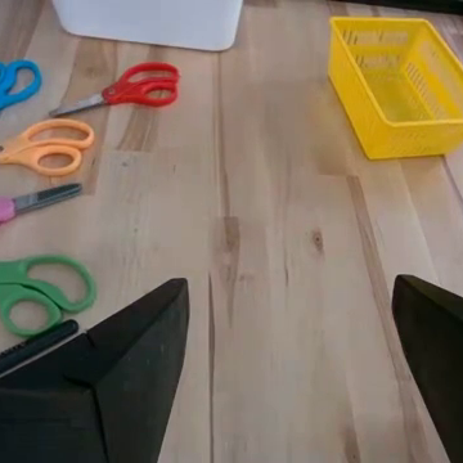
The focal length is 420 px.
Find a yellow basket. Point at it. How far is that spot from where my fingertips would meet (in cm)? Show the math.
Where the fingertips would meet: pixel (302, 299), depth ≈ 10.9 cm
Yellow basket: pixel (413, 98), depth ≈ 44.0 cm
Ahead = object depth - fingertip depth = 44.0 - 10.9 = 33.1 cm
Right of the fingertips ≈ 14.9 cm
Down from the fingertips ≈ -15.5 cm
Total distance = sqrt(ahead^2 + right^2 + down^2) = sqrt(33.1^2 + 14.9^2 + (-15.5)^2) = 39.5 cm
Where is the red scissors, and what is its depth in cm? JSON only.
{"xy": [139, 90], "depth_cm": 38.5}
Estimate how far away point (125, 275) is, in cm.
28.8
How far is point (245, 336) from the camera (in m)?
0.277
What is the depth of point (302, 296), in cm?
29.9
